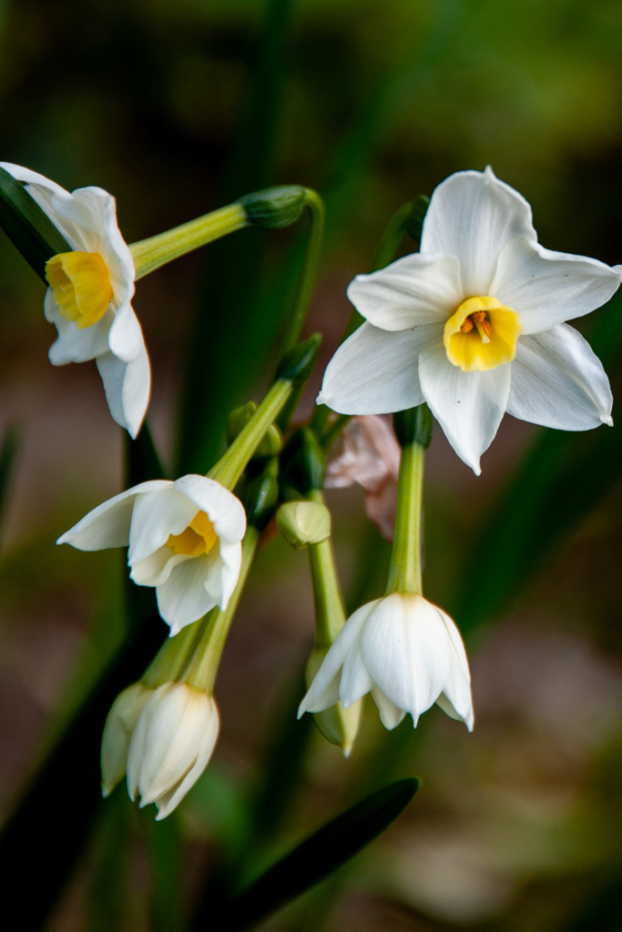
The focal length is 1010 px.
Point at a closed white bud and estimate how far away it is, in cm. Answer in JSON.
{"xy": [171, 744], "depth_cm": 12.0}
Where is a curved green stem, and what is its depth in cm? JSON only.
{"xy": [307, 268], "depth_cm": 14.3}
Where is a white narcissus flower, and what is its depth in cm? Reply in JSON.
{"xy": [173, 542], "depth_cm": 12.3}
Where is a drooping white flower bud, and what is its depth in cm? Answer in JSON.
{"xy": [395, 663], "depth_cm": 11.8}
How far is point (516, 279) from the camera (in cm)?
12.4
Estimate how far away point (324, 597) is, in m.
0.135
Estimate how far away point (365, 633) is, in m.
0.120
